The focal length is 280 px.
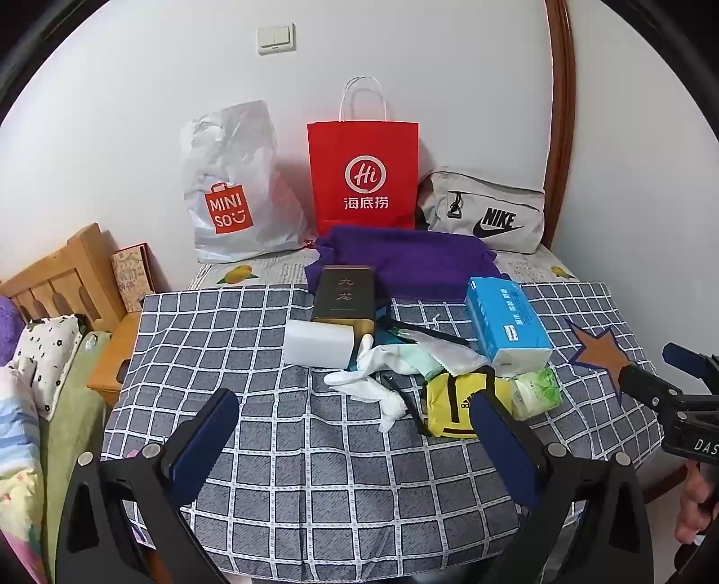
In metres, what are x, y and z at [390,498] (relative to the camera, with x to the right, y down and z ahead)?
(0.034, 0.176, 0.217)

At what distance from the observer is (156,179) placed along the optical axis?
55.7 cm

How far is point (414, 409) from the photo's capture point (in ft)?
0.957

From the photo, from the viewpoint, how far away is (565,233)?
0.665m

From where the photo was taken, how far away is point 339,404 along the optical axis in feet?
0.993

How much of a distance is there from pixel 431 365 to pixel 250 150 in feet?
1.509

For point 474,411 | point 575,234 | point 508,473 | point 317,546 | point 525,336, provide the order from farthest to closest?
1. point 575,234
2. point 525,336
3. point 317,546
4. point 474,411
5. point 508,473

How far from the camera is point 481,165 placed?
64.0cm

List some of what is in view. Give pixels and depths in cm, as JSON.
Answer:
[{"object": "grey waist bag", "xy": [485, 211], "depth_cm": 55.6}, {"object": "silver plastic bag", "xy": [233, 179], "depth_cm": 42.5}, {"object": "counter", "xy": [315, 471], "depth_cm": 23.6}, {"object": "white foam block", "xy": [319, 343], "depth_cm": 31.7}, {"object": "red paper bag", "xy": [364, 174], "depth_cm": 52.9}, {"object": "dark tin", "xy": [345, 297], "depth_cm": 35.8}]

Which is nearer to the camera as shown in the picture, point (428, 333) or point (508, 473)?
point (508, 473)

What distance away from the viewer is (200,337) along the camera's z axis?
0.385 metres

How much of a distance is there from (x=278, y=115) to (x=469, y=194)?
1.607ft

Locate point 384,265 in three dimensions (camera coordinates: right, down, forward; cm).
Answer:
(5.7, -8.9, 52.4)

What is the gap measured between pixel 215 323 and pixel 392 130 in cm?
49.4

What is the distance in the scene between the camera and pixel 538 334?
0.997 feet

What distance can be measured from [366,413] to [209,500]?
203mm

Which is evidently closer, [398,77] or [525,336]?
[525,336]

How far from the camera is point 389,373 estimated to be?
0.339 m
